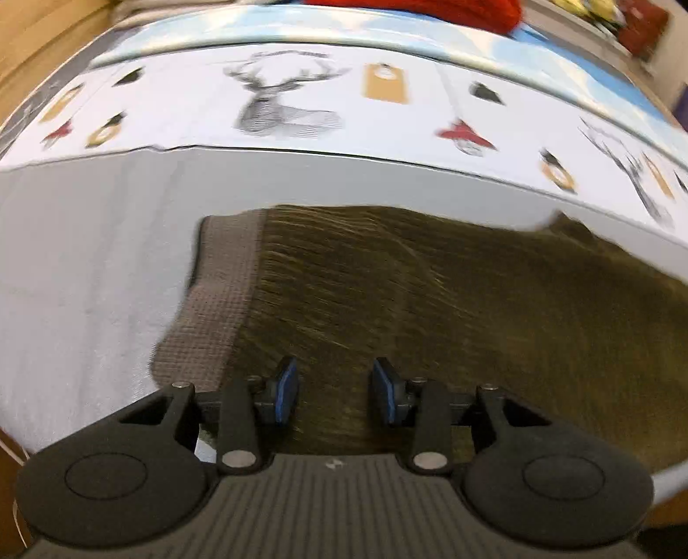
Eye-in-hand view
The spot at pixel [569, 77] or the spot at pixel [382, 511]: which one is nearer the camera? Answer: spot at pixel [382, 511]
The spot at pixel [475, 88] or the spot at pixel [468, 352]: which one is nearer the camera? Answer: spot at pixel [468, 352]
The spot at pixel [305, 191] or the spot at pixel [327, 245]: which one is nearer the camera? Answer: spot at pixel [327, 245]
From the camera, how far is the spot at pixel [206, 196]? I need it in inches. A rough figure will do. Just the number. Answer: 11
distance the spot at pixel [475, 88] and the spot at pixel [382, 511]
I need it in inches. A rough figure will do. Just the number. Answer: 21
